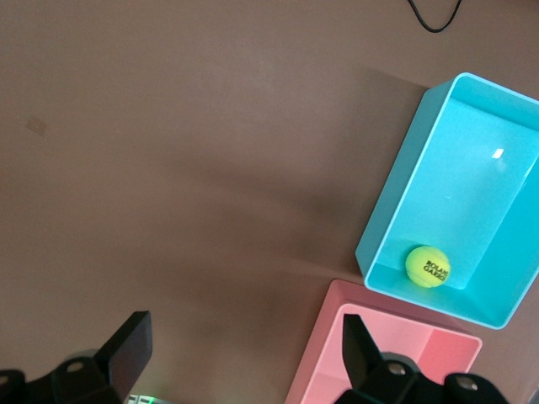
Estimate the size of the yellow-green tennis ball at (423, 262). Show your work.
True span: about 6.8 cm
Edge pixels: (412, 251), (443, 282)
Apparent span = sqrt((443 - 412)^2 + (282 - 251)^2) = 44 px
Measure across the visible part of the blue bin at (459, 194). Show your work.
True span: about 32.2 cm
Edge pixels: (427, 307), (516, 92)
Apparent span = sqrt((516 - 427)^2 + (307 - 92)^2) = 233 px
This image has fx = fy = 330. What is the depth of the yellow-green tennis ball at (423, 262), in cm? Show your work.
Distance from the camera = focal length * true span / apparent span = 330 * 6.8 / 44 = 51.0 cm
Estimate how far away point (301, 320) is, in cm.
61.1
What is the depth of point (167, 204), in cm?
55.4
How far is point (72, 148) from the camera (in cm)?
53.0
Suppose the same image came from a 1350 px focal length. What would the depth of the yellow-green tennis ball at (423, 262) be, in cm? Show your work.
Distance from the camera = focal length * true span / apparent span = 1350 * 6.8 / 44 = 208.6 cm
